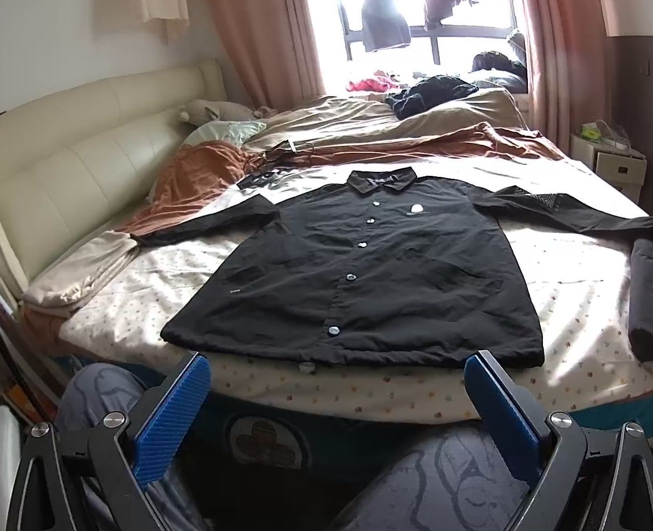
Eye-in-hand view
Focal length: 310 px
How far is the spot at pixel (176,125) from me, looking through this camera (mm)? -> 1371 millimeters
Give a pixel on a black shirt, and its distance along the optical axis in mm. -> (362,271), 436 millimeters
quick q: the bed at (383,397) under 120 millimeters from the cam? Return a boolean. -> false
